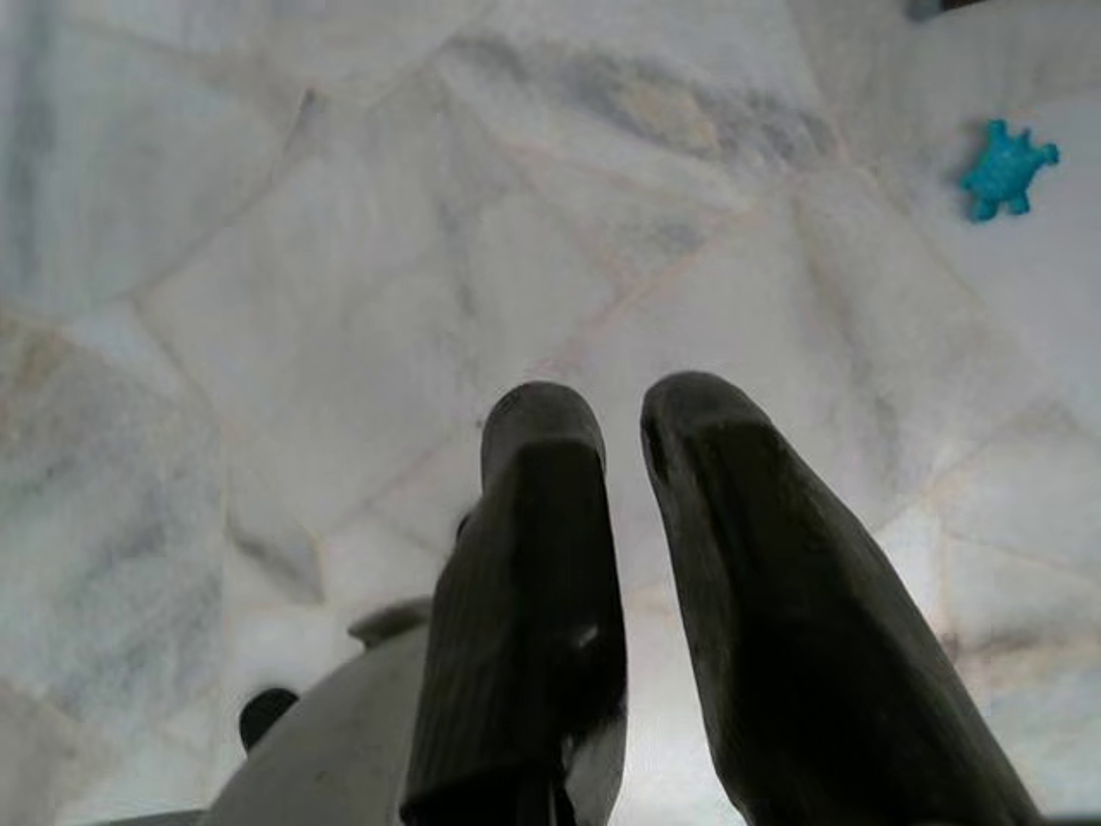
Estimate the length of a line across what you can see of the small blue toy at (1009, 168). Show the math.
Actual size ≈ 8.8 cm
Endpoints: (985, 221), (1028, 131)
Apparent size = √((1028 - 985)² + (221 - 131)²) = 100 px
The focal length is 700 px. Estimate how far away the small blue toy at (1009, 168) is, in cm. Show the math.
Depth = focal length × actual size / apparent size = 700 × 8.8 / 100 = 61.6 cm
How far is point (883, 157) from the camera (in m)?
0.64
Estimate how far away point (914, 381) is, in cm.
63.0
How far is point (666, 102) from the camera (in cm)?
65.5
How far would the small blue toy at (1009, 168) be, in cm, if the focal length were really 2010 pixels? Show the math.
Depth = focal length × actual size / apparent size = 2010 × 8.8 / 100 = 176.9 cm
